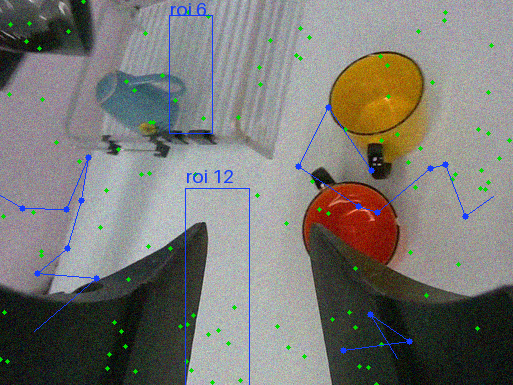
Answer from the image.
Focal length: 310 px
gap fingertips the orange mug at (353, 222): 0.218 m.
